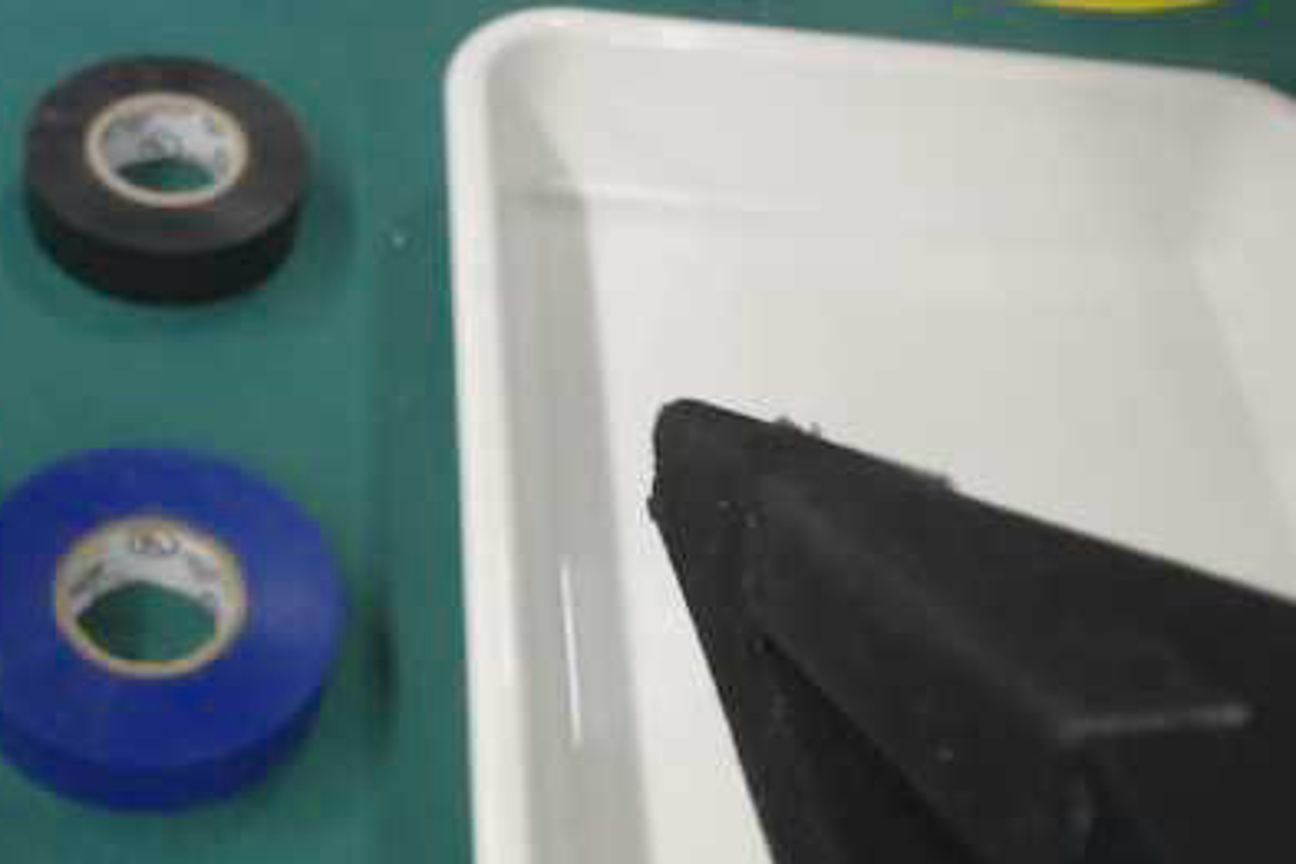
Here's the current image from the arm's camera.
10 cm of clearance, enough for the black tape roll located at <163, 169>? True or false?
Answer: True
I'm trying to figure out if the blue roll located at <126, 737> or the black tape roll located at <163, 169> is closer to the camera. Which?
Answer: blue roll
